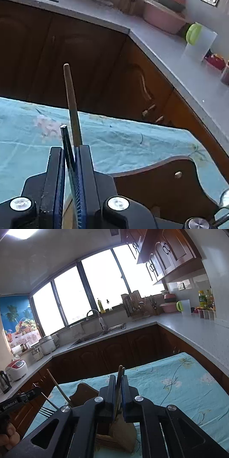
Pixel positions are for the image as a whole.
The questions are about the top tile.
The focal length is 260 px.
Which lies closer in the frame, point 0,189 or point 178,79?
point 0,189

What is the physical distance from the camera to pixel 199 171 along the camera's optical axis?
1.756 ft

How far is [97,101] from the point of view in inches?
53.94

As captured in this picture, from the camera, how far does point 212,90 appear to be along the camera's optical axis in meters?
0.892

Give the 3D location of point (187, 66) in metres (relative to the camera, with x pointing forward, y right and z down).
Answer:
(1.034, 0.304, -0.189)

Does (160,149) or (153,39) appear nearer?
(160,149)

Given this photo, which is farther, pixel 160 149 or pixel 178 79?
pixel 178 79

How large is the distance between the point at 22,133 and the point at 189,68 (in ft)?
2.595

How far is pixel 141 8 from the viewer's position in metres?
1.541

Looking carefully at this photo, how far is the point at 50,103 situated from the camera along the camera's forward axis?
1.299 metres

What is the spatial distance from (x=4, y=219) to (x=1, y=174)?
0.947ft

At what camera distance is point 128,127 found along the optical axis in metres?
0.549

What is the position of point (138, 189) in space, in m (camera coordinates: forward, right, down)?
(0.204, 0.020, 0.060)

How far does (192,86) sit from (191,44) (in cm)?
46.5

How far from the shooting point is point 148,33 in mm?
1258

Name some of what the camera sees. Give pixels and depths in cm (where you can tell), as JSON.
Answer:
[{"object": "wooden-handled utensil", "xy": [72, 106]}, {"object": "dark wooden board", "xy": [161, 195], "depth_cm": 21.0}]

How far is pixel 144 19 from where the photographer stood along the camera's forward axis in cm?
157.9

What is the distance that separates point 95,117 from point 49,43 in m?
0.704
